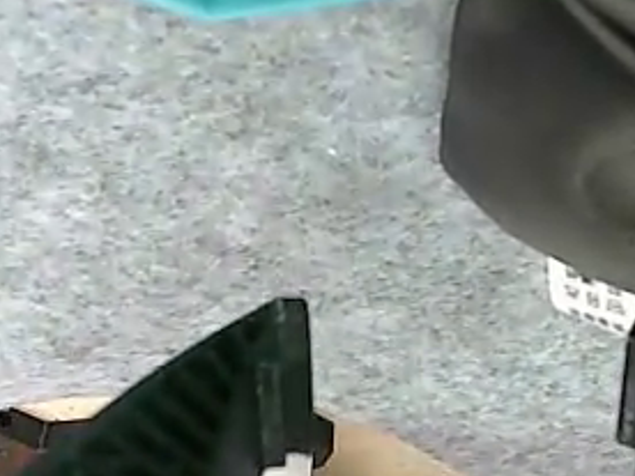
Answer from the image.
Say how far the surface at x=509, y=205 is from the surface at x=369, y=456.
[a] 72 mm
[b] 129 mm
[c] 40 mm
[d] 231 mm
[b] 129 mm
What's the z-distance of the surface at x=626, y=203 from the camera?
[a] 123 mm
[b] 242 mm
[a] 123 mm
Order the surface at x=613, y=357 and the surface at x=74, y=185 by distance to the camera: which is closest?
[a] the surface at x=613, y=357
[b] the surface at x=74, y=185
[b] the surface at x=74, y=185
